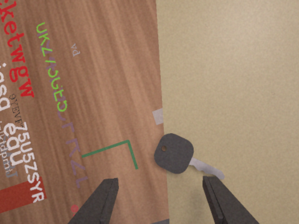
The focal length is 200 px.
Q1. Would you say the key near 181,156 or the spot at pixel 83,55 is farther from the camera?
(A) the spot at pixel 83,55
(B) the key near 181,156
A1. (A)

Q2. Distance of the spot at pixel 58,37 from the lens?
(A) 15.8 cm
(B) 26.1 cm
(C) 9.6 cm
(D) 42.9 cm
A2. (A)

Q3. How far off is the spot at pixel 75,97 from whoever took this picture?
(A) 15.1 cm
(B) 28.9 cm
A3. (A)

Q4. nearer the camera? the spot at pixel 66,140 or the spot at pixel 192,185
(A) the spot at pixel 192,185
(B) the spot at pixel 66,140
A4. (A)

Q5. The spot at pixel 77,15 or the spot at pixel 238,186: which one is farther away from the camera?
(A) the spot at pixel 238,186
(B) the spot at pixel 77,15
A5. (B)

